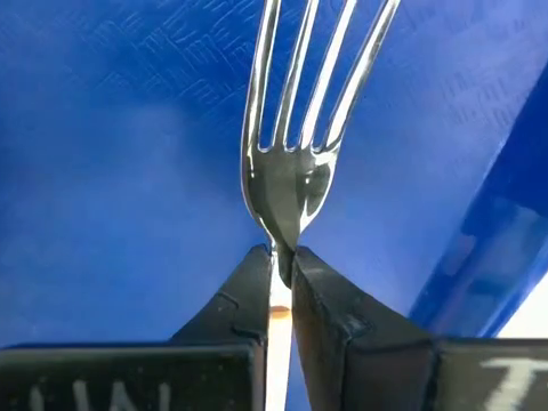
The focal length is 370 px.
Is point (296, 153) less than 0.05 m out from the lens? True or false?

false

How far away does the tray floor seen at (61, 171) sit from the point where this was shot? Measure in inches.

4

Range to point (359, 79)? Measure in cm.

10

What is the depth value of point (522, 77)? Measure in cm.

11

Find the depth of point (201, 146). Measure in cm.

11

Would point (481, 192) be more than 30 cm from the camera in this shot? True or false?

false

